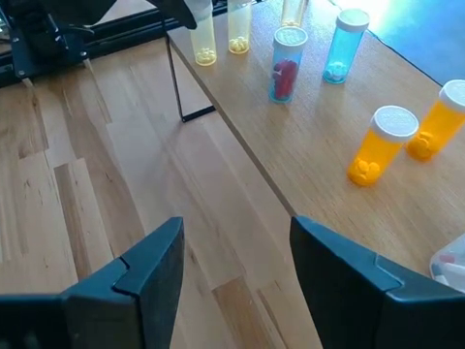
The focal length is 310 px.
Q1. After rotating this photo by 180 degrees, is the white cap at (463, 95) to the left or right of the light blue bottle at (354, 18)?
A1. left

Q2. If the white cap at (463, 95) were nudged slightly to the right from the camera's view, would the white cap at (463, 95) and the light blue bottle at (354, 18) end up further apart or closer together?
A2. further apart

